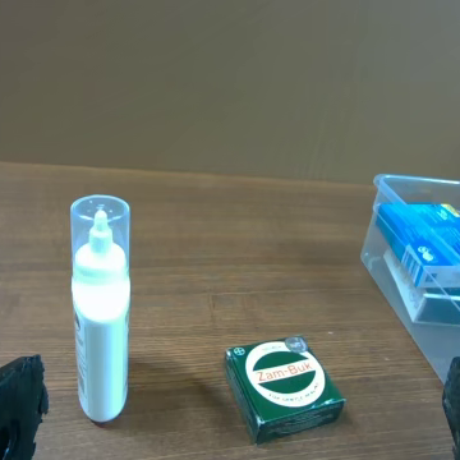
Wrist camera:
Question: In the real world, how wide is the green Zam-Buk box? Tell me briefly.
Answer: Close to 0.065 metres.

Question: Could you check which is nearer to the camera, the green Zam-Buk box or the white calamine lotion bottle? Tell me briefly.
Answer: Should be the white calamine lotion bottle.

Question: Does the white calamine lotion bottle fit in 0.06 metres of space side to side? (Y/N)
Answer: Y

